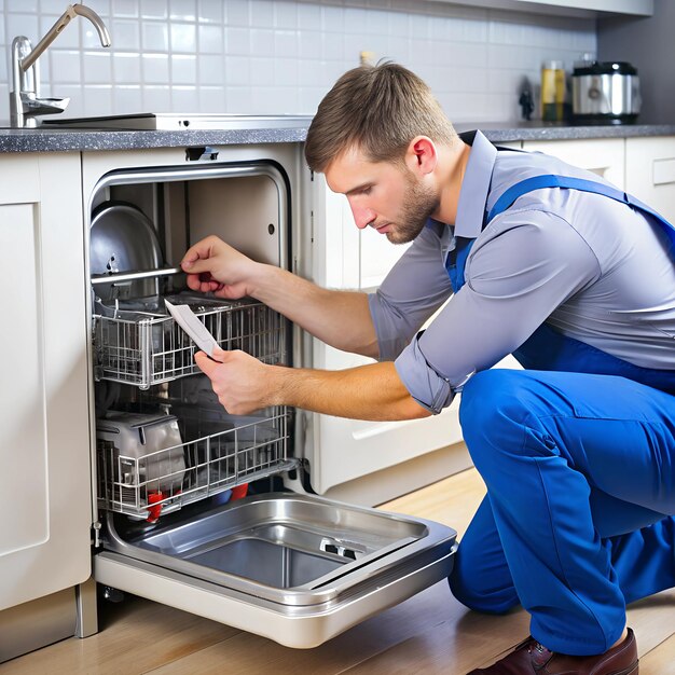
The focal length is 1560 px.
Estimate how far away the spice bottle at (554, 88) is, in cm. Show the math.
Opposite edges: (553, 61), (553, 122)
True span ≈ 18.5 cm
Apparent span = 122 - 61 = 61 px
Distance from the camera = focal length * true span / apparent span = 1560 * 18.5 / 61 = 473.1 cm
